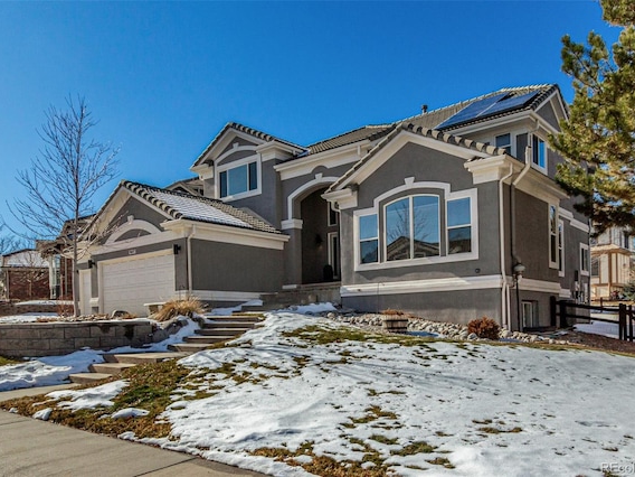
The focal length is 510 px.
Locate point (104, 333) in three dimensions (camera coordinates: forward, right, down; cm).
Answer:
(1120, -466, 206)

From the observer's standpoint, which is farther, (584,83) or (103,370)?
(584,83)

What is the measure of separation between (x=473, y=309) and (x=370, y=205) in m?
4.36

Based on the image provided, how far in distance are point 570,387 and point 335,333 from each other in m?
4.99

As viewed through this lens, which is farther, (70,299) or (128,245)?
(70,299)

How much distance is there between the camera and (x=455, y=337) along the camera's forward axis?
38.9ft

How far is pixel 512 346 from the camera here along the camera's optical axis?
9.62 metres

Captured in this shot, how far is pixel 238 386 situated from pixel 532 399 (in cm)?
396

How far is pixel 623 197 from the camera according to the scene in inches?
506

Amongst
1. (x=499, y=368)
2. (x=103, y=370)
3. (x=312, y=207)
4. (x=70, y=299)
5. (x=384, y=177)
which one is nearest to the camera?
(x=499, y=368)

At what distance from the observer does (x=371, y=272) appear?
15.2 meters

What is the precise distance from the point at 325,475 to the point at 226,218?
49.8 feet

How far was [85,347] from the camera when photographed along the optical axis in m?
11.0

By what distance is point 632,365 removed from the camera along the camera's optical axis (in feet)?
28.1

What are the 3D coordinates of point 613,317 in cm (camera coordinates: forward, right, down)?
(2273, 1306, 348)

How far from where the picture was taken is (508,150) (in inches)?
654

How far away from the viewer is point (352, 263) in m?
15.7

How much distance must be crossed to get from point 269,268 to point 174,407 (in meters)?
13.1

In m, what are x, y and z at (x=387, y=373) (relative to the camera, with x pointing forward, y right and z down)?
(7.70, 1.05, 2.02)

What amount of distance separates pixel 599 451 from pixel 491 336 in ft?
23.8

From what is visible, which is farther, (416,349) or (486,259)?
(486,259)

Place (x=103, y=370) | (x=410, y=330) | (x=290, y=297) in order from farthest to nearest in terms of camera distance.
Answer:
(x=290, y=297) > (x=410, y=330) > (x=103, y=370)

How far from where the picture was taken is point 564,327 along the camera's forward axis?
51.7 ft
